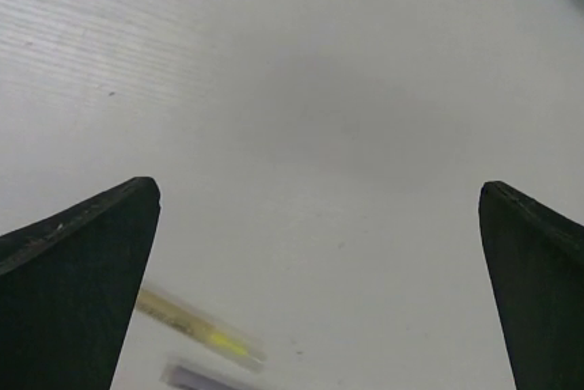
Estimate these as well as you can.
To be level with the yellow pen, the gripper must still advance 4 centimetres.
